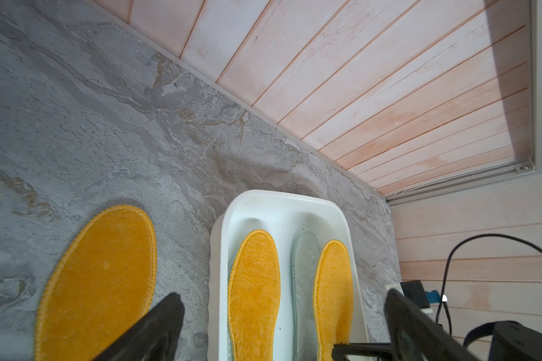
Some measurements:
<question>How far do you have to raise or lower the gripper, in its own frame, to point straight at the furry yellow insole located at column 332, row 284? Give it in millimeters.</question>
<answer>Move 172 mm down.</answer>
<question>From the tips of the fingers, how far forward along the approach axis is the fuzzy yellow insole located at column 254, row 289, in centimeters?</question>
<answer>11.3 cm along the approach axis.</answer>
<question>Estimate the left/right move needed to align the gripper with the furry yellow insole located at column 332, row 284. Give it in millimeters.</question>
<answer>Estimate: 72 mm right.</answer>
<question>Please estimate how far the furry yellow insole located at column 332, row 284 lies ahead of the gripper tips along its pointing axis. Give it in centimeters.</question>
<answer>Roughly 14.5 cm ahead of the tips.</answer>
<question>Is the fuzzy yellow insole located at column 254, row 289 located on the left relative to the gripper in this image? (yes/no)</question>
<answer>yes</answer>
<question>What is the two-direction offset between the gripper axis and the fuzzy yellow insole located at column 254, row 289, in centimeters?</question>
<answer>Shift 3.8 cm left and 14.1 cm down.</answer>
